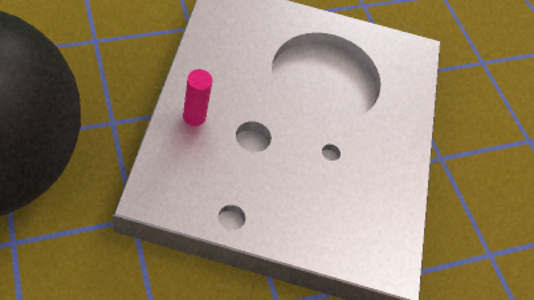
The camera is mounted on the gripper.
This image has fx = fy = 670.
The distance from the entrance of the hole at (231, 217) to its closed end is 0.4 centimetres.
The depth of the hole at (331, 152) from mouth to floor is 0.3 centimetres.
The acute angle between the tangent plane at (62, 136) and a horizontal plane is 77°.
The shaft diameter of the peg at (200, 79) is 0.7 centimetres.
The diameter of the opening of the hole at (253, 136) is 1.1 centimetres.
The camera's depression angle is 58°.
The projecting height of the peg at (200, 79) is 1.9 centimetres.
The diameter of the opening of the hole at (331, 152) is 0.6 centimetres.
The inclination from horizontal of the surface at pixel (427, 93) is 0°.
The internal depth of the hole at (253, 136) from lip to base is 0.5 centimetres.
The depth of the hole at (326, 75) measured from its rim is 0.6 centimetres.
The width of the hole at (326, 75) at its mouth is 3.7 centimetres.
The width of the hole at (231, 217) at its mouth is 0.8 centimetres.
